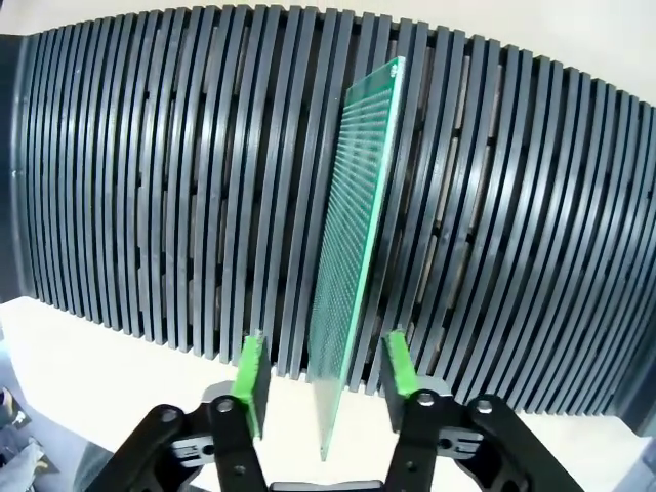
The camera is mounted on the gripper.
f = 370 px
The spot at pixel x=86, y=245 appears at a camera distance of 18.1 cm.
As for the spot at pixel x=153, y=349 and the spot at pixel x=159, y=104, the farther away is the spot at pixel x=153, y=349.
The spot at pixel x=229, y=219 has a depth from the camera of 16.7 cm.
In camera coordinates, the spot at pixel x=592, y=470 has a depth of 19.7 cm.
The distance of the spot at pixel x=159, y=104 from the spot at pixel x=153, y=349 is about 14.1 cm.
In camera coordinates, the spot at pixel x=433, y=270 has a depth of 16.1 cm.
